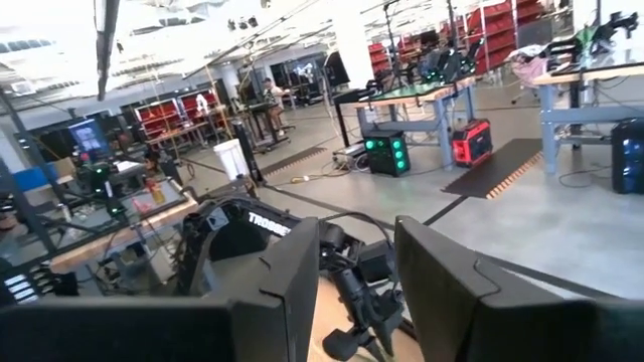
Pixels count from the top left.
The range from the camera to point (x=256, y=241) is 2944mm.
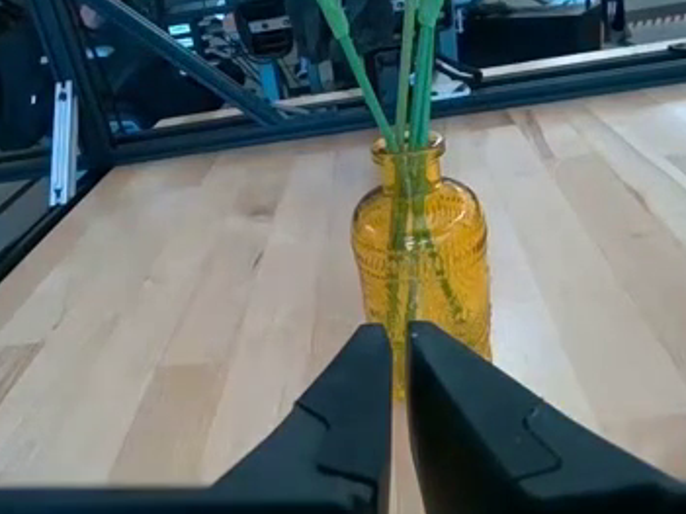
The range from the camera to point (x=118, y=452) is 334mm.
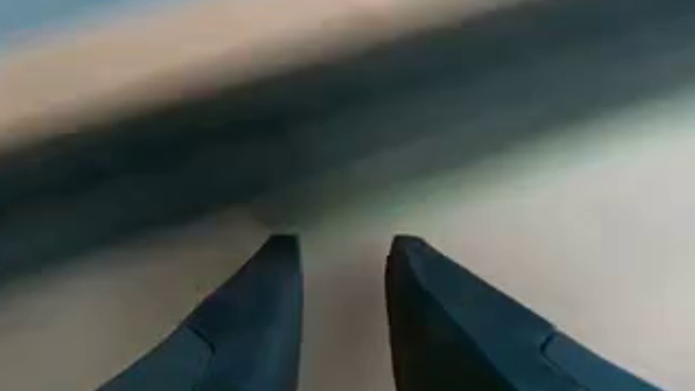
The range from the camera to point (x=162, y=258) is 107mm.
